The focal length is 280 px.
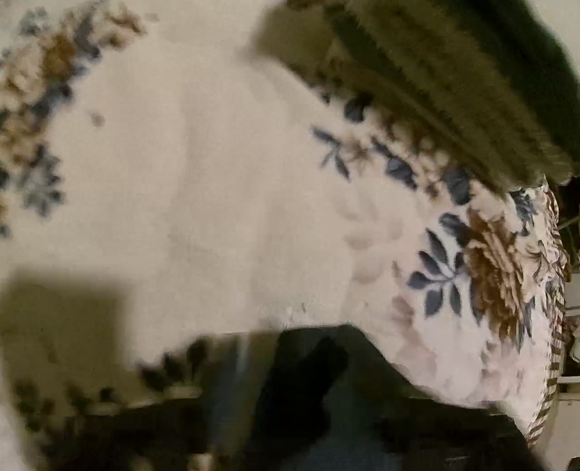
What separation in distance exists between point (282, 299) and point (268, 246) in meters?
0.028

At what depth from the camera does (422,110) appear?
21.2 cm

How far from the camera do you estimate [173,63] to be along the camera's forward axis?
15.3 centimetres

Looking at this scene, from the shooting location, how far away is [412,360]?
0.161m

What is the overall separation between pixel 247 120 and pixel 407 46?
0.132m

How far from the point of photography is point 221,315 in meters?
0.130

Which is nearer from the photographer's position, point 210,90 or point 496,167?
point 210,90

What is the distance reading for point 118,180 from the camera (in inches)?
4.85

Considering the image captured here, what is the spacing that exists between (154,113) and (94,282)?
10.0 cm

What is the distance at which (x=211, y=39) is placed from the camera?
171 mm

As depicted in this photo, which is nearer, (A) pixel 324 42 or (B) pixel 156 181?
(B) pixel 156 181

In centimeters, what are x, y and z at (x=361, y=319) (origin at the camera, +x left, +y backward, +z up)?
(-4.2, -15.4, -4.9)

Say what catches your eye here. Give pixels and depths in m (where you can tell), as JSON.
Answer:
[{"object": "blanket", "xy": [204, 185], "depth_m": 0.140}, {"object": "jeans", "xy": [329, 456]}]

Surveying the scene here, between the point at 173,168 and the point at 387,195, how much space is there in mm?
140

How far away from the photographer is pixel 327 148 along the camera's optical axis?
0.175 metres

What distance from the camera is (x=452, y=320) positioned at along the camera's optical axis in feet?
0.594

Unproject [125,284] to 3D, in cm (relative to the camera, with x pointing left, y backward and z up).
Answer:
(8.0, -11.6, -2.2)

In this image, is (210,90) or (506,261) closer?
(210,90)
